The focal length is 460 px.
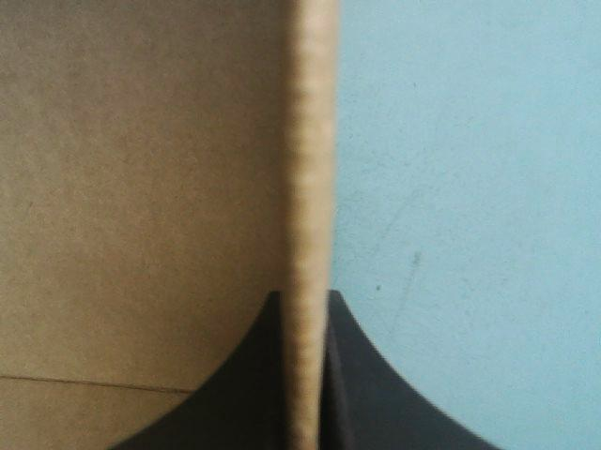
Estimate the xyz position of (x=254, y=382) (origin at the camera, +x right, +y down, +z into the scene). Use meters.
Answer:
(-0.008, 0.030, 0.078)

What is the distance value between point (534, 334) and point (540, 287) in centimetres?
3.6

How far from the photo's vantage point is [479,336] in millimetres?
352

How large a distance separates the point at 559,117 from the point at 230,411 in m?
0.403

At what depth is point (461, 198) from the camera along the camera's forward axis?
372 mm

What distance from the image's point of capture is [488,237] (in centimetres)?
36.6

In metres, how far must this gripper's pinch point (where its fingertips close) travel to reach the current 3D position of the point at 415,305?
0.254

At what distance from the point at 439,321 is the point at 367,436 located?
12.33 inches

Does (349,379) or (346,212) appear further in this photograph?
(346,212)

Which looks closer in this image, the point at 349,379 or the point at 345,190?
the point at 349,379

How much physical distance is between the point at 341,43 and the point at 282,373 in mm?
355

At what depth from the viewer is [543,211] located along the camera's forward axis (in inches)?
14.62

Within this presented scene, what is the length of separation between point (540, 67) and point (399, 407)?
0.403 m

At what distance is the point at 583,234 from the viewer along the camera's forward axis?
1.208ft

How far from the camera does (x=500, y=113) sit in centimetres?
38.7

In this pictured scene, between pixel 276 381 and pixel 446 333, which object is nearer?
pixel 276 381

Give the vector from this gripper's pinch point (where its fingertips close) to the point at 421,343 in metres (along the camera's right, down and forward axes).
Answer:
(0.090, 0.074, 0.228)

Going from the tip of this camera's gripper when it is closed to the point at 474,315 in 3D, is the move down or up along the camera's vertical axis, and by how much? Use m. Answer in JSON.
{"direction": "down", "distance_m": 0.053}

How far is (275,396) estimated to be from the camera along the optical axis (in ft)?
0.247

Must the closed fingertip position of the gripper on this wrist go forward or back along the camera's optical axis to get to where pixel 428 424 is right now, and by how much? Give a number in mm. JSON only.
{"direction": "back", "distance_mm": 56}

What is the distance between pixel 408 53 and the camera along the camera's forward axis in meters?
0.396

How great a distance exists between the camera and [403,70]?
39.3cm

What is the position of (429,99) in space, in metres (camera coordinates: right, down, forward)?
(0.108, -0.086, 0.388)

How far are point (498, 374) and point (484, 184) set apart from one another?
0.476 feet

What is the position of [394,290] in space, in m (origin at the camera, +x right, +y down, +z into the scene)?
(0.074, 0.067, 0.358)
